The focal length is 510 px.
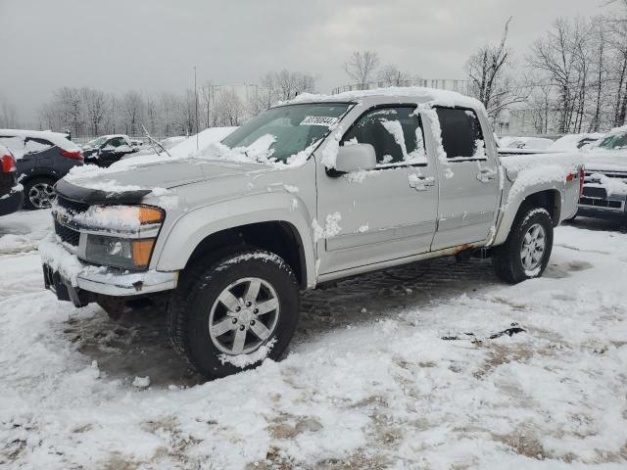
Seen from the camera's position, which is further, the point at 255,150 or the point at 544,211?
the point at 544,211

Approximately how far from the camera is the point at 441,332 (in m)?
3.94

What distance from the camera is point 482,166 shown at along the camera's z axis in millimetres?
4555

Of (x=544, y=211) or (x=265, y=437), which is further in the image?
(x=544, y=211)

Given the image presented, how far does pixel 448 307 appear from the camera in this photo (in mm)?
4535

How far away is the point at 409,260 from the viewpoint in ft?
13.7

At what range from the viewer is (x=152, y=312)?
14.3ft

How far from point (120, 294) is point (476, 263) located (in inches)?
182

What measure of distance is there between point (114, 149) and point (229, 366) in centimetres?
2252

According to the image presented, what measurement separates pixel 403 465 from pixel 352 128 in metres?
2.29

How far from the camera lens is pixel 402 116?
4082mm

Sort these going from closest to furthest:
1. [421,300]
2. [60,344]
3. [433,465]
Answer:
[433,465] → [60,344] → [421,300]

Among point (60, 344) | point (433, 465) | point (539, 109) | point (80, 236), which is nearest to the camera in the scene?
point (433, 465)

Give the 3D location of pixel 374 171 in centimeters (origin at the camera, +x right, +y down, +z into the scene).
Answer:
(45, -47, 373)

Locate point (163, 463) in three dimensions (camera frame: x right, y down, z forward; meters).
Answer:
(-0.71, 1.08, 2.39)

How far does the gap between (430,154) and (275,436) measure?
2.56 metres

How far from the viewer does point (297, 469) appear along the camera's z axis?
93.0 inches

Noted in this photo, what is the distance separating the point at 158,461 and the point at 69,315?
2.32m

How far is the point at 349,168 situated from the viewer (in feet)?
11.2

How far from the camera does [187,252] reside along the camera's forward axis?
2857 mm

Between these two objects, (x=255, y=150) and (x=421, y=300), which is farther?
(x=421, y=300)

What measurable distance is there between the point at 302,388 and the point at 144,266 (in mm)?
1183

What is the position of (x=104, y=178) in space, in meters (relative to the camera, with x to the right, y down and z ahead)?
(-1.31, -0.35, 3.18)
